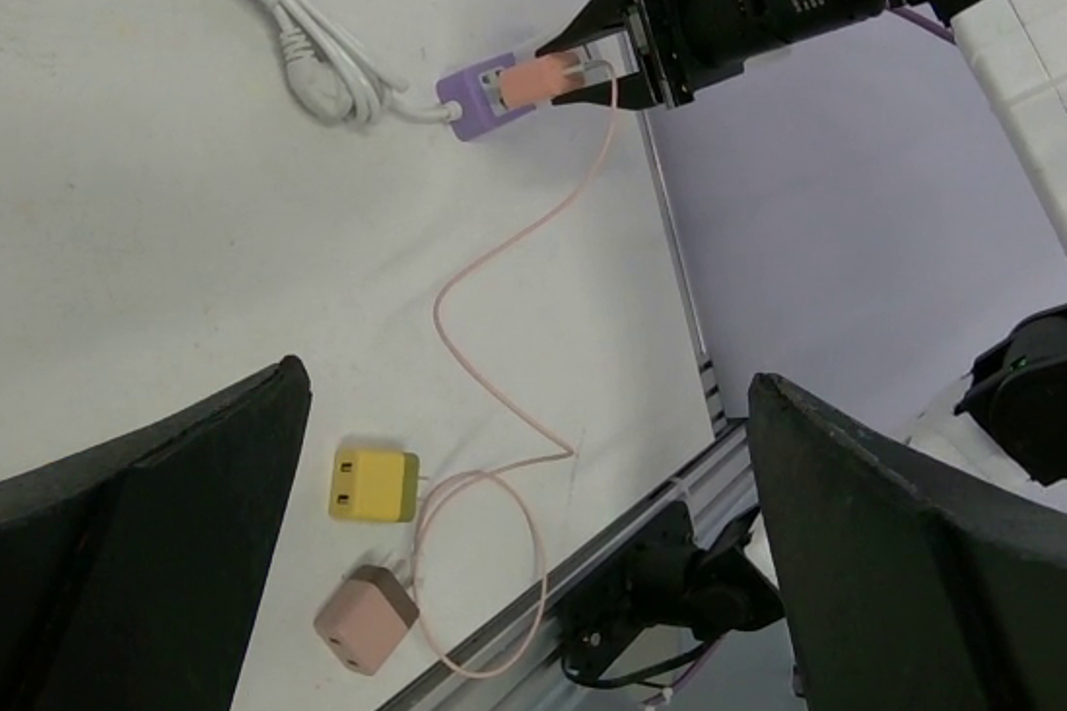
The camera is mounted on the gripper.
Would the yellow plug survive a crop that discards the right half of the image? Answer in JSON. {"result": "yes"}
A hand reaching in from which edge of the photo is more likely to knock the yellow plug, right or left? Answer in JSON. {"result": "left"}
